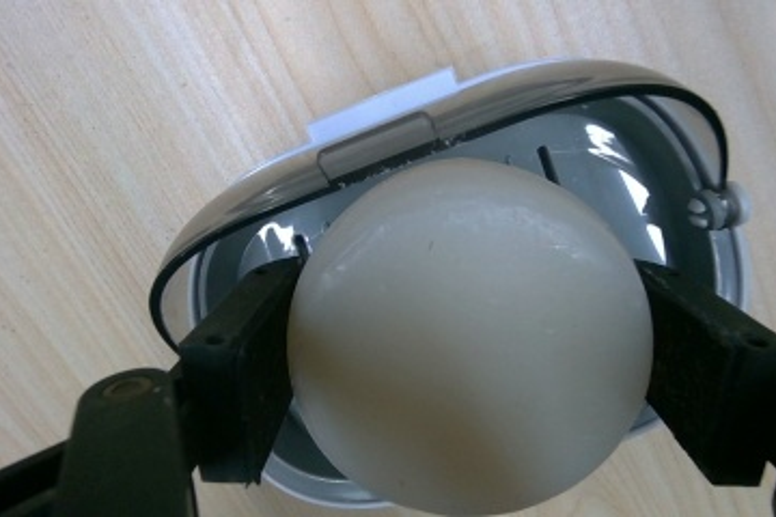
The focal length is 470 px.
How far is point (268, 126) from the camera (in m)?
0.141
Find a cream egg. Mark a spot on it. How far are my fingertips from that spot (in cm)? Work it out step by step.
Where the fingertips would meet: at (456, 285), depth ≈ 11.2 cm
Cream egg: at (470, 332), depth ≈ 7.5 cm
Forward = object depth − fingertip depth = 7.5 − 11.2 = -3.7 cm
Right of the fingertips ≈ -0.1 cm
Down from the fingertips ≈ 0.5 cm
Total distance = √(forward² + right² + down²) = √((-3.7)² + (-0.1)² + 0.5²) = 3.7 cm
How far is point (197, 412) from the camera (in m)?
0.067
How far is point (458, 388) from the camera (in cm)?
7.8
